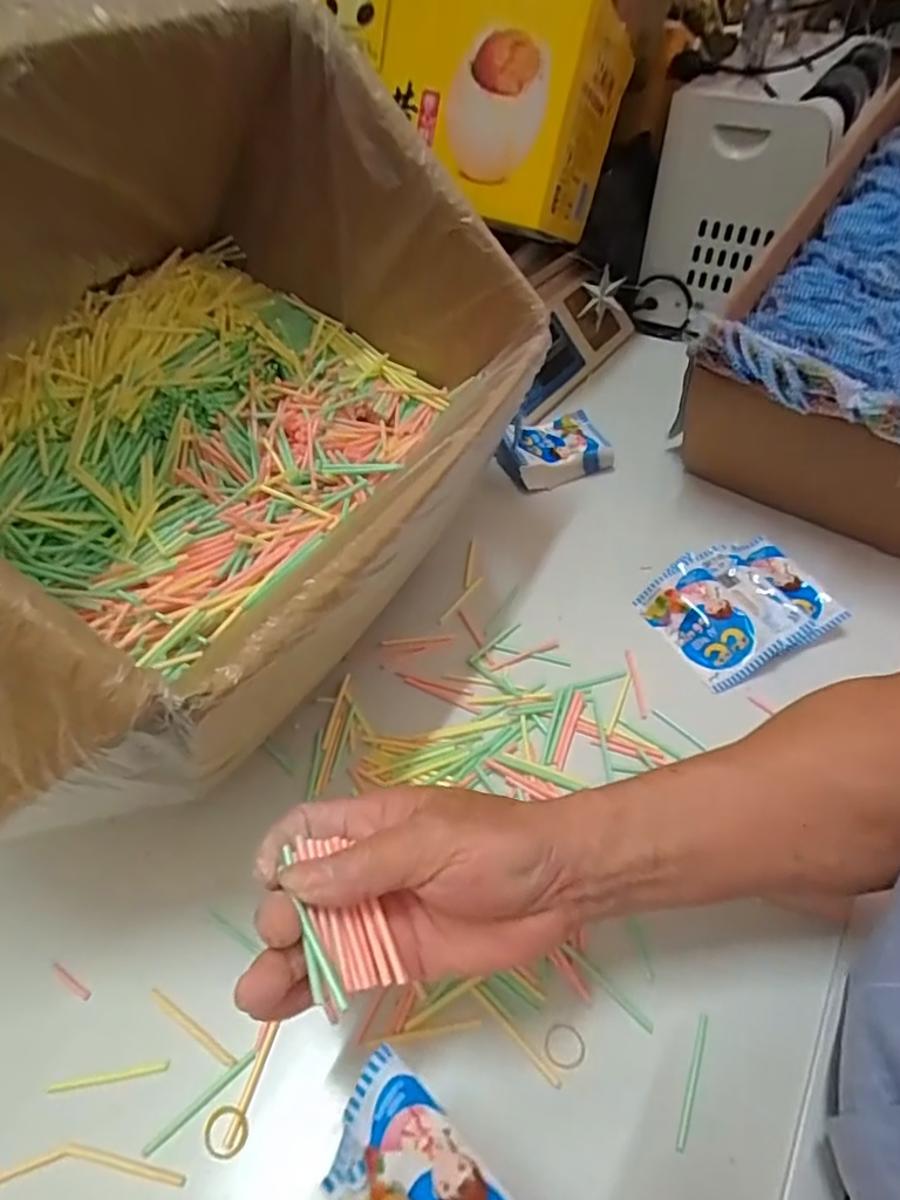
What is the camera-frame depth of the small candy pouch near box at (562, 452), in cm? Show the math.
Edges: (497, 461), (611, 447)
True span across the line of sight: about 11.7 cm
Apparent span = sqrt((611 - 497)^2 + (461 - 447)^2) = 115 px
Focal length: about 650 px
Distance from the camera = focal length * true span / apparent span = 650 * 11.7 / 115 = 66.1 cm
